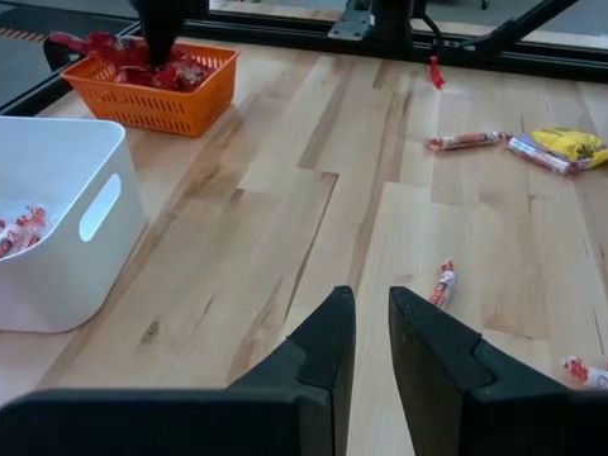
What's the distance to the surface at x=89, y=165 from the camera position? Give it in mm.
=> Its depth is about 336 mm.
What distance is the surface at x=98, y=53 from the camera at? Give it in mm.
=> The camera is 453 mm from the surface at x=98, y=53.
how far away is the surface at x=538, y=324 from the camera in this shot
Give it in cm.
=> About 26.8 cm.
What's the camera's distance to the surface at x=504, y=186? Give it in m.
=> About 0.373 m from the camera.
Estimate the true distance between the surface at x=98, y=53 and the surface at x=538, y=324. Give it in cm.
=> Approximately 49.1 cm.
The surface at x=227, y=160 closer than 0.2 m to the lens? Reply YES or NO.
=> NO.
